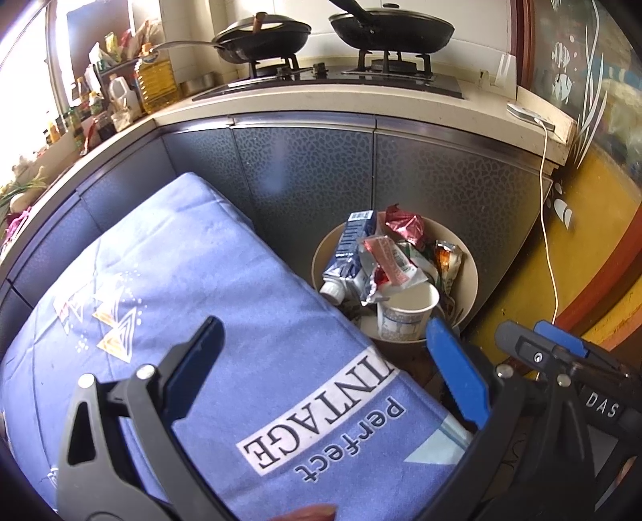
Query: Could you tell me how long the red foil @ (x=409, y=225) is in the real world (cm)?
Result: 6.7
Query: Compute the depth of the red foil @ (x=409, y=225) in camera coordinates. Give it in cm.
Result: 33.7
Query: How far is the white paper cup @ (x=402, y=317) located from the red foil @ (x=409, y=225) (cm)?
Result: 15.6
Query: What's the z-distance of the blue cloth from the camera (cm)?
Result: 17.4
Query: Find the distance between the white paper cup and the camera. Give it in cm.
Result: 23.0
